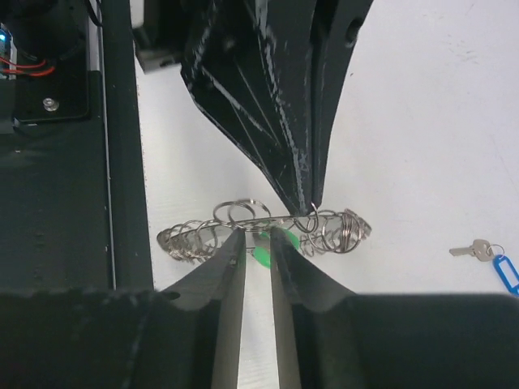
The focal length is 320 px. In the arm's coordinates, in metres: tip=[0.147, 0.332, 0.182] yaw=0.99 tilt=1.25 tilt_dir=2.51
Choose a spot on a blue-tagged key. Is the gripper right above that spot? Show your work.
Blue-tagged key: pixel (503, 265)
Spot straight below the gripper: (231, 277)
Error right in the picture ≈ 0.308 m
Error up in the picture ≈ 0.019 m
Picture right, in the arm's axes = (cos(yaw), sin(yaw)) = (cos(0.99), sin(0.99)) = (0.549, 0.836)
Picture up, in the arm's axes = (-sin(yaw), cos(yaw)) = (-0.836, 0.549)
Move = error right × picture right + error up × picture up = 0.308 × (0.549, 0.836) + 0.019 × (-0.836, 0.549) = (0.153, 0.268) m
Goal = tip + move = (0.147, 0.332) + (0.153, 0.268) = (0.300, 0.600) m
Distance to move = √(0.153² + 0.268²) = 0.309 m
Lined up (within 0.02 m)? 0.309 ≥ 0.02, so no
